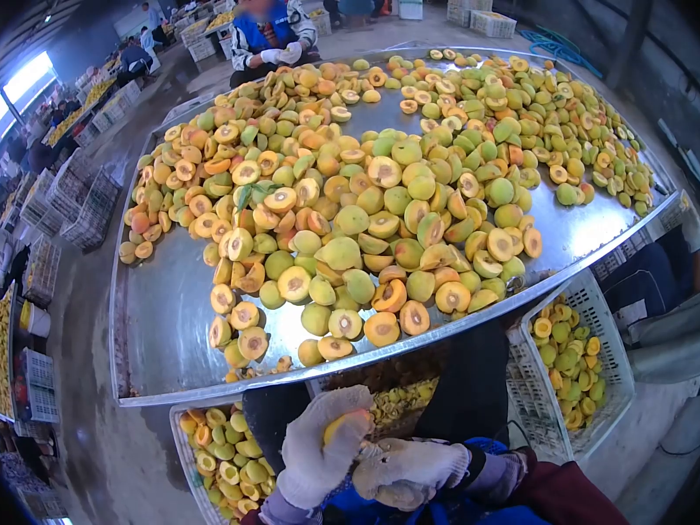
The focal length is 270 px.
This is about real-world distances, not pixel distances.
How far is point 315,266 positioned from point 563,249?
604mm

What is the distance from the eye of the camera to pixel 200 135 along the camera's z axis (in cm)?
62.3

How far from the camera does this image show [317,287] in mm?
485

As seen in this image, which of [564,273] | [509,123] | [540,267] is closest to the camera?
[564,273]

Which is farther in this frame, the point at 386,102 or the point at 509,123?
the point at 386,102

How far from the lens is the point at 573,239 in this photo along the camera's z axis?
528 mm

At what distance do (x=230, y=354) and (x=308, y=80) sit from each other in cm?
84.1

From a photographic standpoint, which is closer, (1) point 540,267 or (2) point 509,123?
(1) point 540,267

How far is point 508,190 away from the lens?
0.51 metres

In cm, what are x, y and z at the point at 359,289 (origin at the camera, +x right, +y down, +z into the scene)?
(1.6, 4.7, 47.4)

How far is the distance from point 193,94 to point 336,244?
8.281 ft

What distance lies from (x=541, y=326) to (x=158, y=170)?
1.23 meters

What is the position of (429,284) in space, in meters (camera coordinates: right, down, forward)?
(0.143, 0.040, 0.470)

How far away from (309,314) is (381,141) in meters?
0.42

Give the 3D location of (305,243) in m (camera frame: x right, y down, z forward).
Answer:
(-0.087, -0.037, 0.521)

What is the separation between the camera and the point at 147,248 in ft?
2.02

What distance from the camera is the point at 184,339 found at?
52.6 centimetres

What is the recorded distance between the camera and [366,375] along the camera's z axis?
2.365ft

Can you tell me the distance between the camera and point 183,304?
57.2 cm

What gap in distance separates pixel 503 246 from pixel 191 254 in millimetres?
750

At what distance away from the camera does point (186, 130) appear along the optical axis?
0.61m

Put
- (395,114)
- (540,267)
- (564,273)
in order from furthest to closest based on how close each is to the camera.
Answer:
(395,114) → (540,267) → (564,273)

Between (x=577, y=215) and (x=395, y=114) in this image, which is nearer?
(x=577, y=215)
